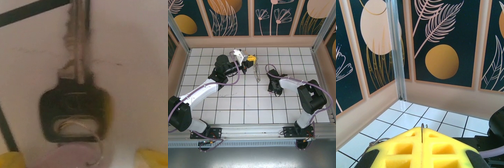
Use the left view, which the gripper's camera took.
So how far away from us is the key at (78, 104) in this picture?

9.1cm.

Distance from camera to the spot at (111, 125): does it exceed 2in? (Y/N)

Y.

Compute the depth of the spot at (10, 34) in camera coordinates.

8.4cm.

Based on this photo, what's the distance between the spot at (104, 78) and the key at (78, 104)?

1.3cm.

